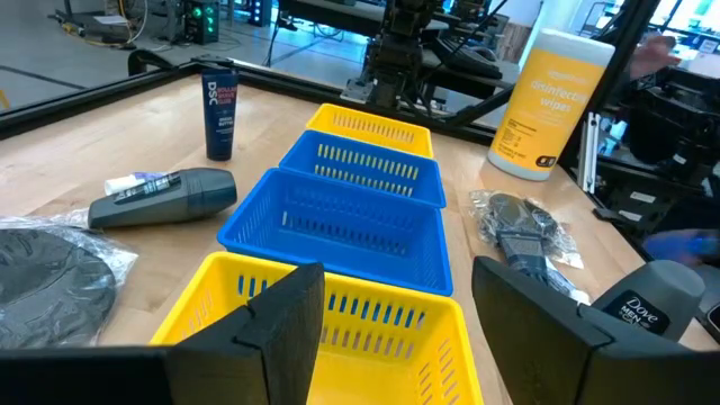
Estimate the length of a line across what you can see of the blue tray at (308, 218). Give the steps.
Real size ≈ 14.8 cm
Edges: (240, 206), (445, 249)
Size in pixels = √((445 − 240)² + (249 − 206)²) = 209 px
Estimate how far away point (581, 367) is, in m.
0.061
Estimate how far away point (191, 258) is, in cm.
28.3
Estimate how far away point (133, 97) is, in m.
0.531
